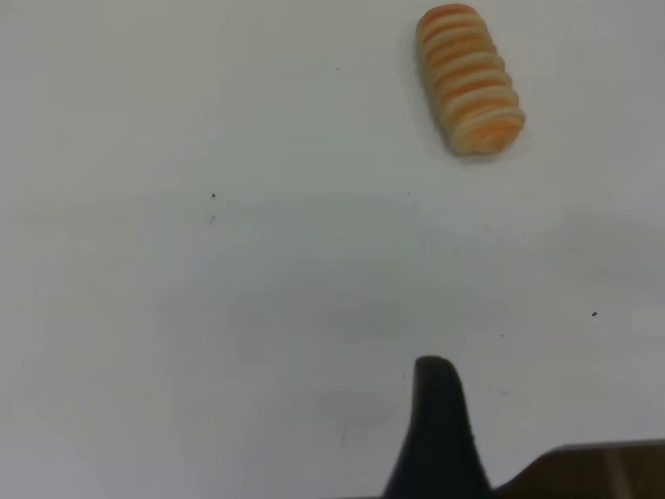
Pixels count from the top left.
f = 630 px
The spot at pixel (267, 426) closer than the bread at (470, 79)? yes
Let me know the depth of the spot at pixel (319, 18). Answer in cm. 60.3
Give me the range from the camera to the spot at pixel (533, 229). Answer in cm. 49.6
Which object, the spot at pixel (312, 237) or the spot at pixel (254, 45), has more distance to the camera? spot at pixel (254, 45)
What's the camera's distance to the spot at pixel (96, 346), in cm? 44.7
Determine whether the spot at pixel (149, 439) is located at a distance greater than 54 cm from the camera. no
